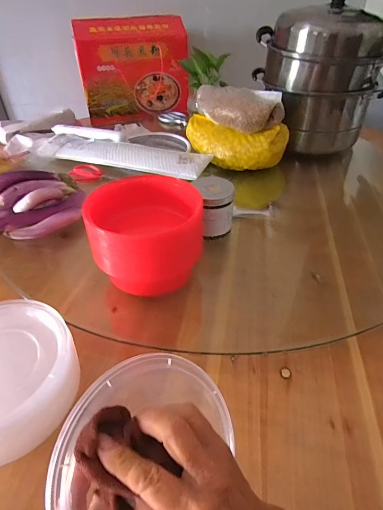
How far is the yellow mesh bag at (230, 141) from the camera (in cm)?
83.1
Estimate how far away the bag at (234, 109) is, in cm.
80.0
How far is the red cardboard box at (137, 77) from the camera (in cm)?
117.5
